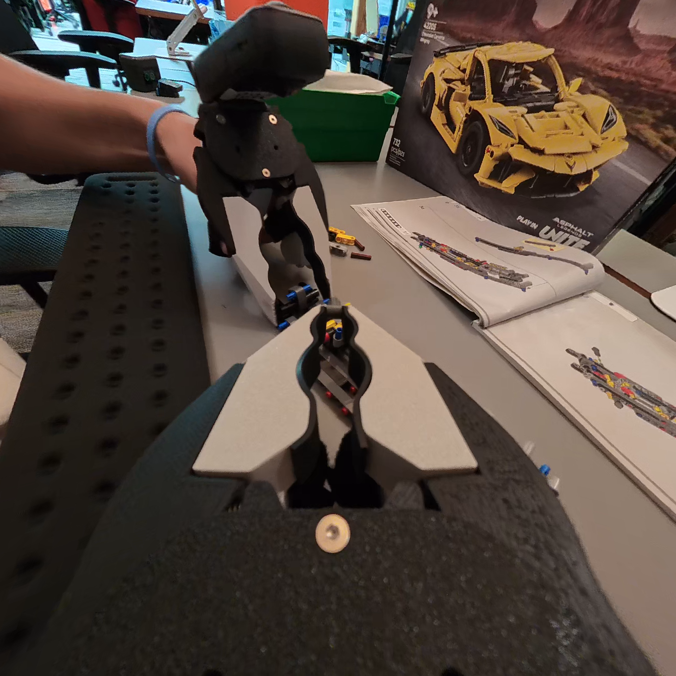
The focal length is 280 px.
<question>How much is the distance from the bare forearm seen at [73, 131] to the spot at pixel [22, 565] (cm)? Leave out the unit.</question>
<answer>34.0</answer>
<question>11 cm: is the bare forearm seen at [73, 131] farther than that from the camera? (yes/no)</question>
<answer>yes</answer>
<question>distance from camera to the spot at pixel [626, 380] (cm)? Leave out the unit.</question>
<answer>24.7</answer>
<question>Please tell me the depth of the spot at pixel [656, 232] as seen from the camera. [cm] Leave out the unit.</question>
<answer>170.7</answer>
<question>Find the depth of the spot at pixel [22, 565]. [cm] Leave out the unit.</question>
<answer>11.4</answer>
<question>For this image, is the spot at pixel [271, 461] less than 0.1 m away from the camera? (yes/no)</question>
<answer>yes</answer>
